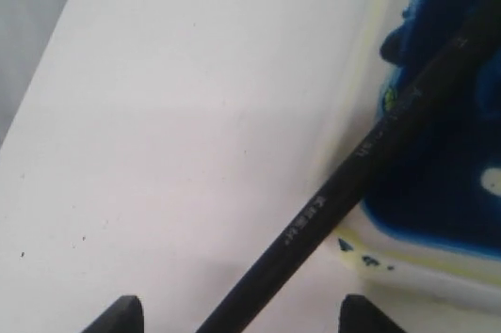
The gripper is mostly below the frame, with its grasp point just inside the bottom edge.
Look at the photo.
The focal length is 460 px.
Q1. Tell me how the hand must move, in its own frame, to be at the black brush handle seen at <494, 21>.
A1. 7.8 cm to the right; 7.4 cm up; 5.3 cm forward.

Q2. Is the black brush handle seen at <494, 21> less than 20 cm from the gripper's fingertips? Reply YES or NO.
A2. YES.

